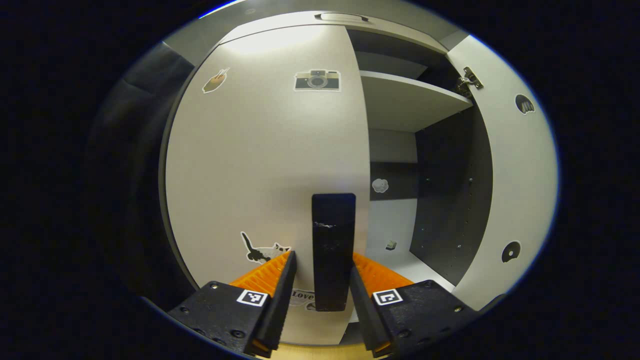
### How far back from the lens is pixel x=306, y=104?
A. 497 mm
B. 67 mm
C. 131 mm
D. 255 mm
C. 131 mm

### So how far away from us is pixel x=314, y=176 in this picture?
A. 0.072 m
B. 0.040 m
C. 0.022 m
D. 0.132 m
D. 0.132 m

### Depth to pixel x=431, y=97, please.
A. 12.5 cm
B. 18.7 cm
B. 18.7 cm

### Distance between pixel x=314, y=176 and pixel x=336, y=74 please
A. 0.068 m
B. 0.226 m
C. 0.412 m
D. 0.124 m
D. 0.124 m

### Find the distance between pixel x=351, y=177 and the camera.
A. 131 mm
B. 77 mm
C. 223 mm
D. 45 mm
A. 131 mm

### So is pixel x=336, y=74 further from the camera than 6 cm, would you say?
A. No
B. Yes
B. Yes

